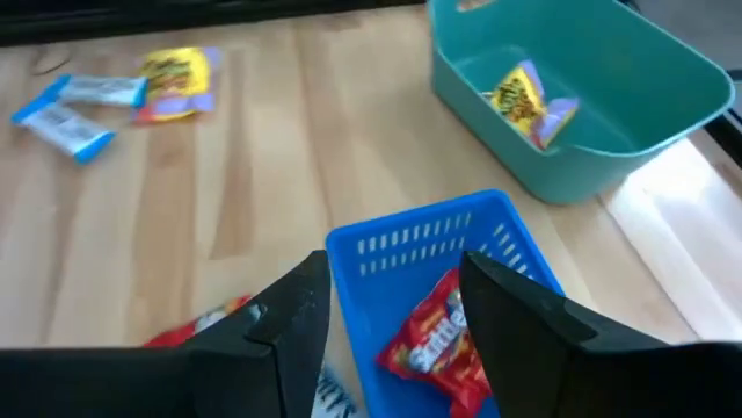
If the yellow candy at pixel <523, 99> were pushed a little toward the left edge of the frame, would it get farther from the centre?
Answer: no
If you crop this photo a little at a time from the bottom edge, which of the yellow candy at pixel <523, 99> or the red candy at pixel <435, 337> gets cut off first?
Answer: the red candy
